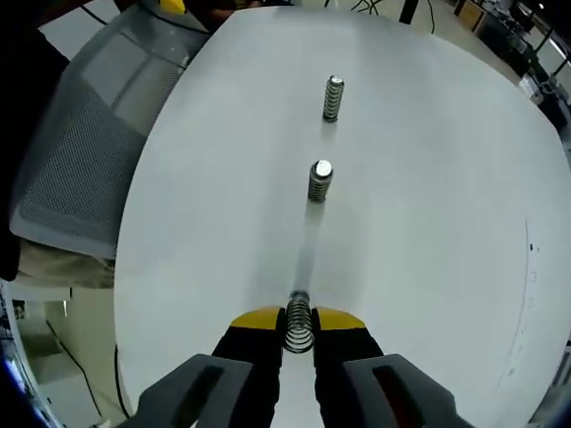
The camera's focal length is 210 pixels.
Q: In this picture, how far from the camera is pixel 259,207 in centimeters?
A: 18.8 centimetres
Q: Which one's nearer, pixel 193,81 or pixel 465,287?
A: pixel 465,287
Q: If you measured straight from pixel 193,110 to pixel 353,218 with a ruler, what would you get in centimeters?
A: 22.8 centimetres
Q: Farther one, pixel 193,110 or pixel 353,218?
A: pixel 193,110
